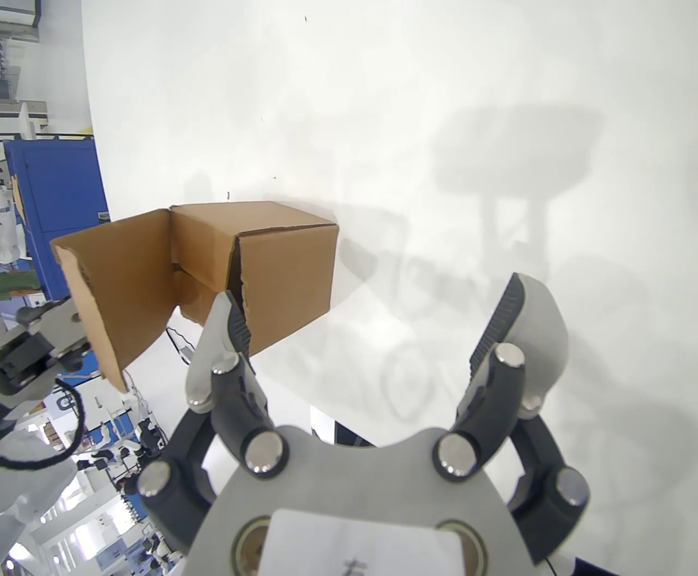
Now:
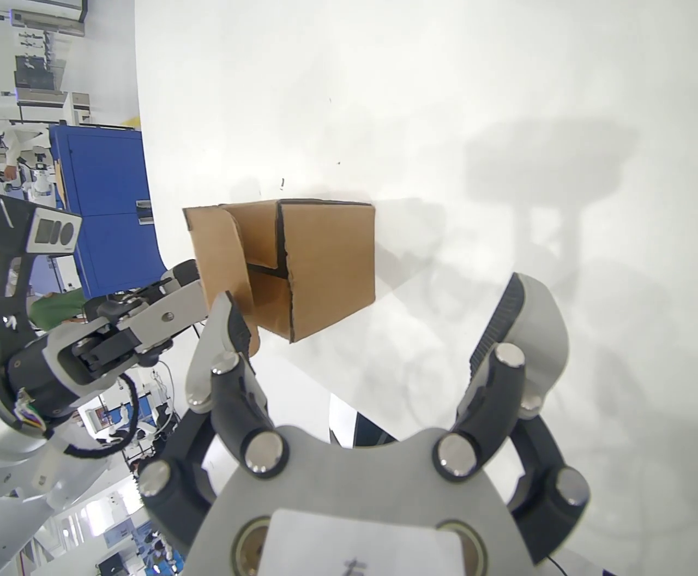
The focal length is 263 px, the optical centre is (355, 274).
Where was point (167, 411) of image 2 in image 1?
[150, 426]
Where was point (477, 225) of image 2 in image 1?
[409, 235]
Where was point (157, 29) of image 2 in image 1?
[105, 41]
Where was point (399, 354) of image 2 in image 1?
[355, 357]
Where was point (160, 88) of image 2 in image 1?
[111, 101]
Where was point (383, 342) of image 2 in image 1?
[339, 347]
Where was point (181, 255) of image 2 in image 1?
hidden
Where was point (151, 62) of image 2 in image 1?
[101, 74]
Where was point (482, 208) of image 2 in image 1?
[412, 220]
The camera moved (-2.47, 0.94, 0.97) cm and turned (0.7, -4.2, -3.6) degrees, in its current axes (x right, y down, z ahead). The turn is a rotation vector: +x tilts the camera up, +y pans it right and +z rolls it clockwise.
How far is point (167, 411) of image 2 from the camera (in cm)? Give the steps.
In image 1: (150, 426)
Lens distortion: too large to triangulate
Estimated depth ≈ 419.8 cm
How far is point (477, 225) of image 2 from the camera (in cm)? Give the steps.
In image 1: (409, 235)
Lens distortion: small
With the camera's turn undone = (409, 235) rotated by (-0.7, 4.2, 3.6) degrees = (432, 242)
Disparity in x = 432 - 477 = -45 px
Pixels from centre = 432 - 355 = 77 px
Depth = (focal length * move right - pixels from centre * move ahead) / disparity = (263 * (-2.47) - 77 * 0.97) / (-45) = (-649.61 - 74.69) / (-45) = -724.3 / (-45) = 16.1 cm
